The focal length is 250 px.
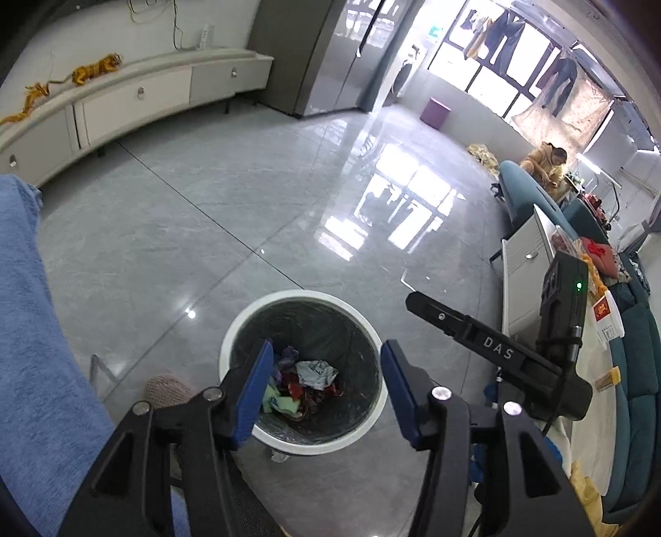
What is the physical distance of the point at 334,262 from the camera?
82.3 cm

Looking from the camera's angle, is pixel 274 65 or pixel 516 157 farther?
pixel 516 157

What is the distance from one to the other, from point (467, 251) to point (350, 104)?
4.942ft

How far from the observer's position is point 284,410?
42.1 cm

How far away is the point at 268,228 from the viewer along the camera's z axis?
81.4cm

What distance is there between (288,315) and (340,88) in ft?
5.665

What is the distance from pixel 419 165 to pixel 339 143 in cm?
63.5

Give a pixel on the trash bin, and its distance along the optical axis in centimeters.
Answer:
(231, 342), 32.1 centimeters

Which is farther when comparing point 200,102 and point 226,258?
point 200,102

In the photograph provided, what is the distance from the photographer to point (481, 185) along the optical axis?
1961 millimetres

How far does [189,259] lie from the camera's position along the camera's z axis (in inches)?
25.83

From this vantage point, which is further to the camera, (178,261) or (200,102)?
(200,102)

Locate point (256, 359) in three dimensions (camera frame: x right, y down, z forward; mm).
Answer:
(-30, 34, 101)

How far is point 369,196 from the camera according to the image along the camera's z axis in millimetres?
1123

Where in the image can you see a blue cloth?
[36,331]

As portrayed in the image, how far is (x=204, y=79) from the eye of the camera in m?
0.875

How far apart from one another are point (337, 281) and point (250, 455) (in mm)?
552

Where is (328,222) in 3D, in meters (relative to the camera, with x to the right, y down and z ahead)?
(0.005, -0.207, 0.923)

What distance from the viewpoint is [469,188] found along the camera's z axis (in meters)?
1.759
